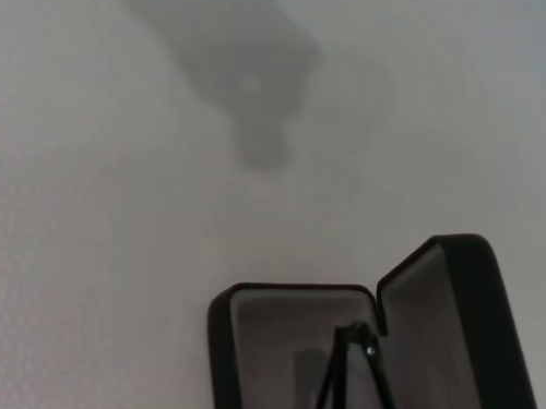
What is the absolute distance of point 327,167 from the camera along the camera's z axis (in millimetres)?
280

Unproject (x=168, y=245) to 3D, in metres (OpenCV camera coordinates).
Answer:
(-0.035, 0.014, 0.225)

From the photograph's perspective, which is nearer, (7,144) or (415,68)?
(7,144)

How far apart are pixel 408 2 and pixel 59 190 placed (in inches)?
9.19

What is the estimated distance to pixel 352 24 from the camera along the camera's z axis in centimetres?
32.5

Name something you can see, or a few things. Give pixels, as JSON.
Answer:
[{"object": "glasses", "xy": [339, 395]}, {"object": "case", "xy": [357, 370]}]

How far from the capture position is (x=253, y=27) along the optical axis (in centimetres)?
28.5

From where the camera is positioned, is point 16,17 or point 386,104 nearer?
point 16,17

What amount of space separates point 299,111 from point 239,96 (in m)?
0.03

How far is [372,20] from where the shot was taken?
0.34 meters

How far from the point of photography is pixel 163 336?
0.21 metres

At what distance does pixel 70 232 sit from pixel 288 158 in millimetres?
98

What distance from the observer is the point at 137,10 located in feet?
0.82

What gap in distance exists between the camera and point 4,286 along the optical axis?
19.1 centimetres

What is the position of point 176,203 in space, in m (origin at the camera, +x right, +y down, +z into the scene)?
(-0.034, 0.000, 0.233)

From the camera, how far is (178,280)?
0.22 m
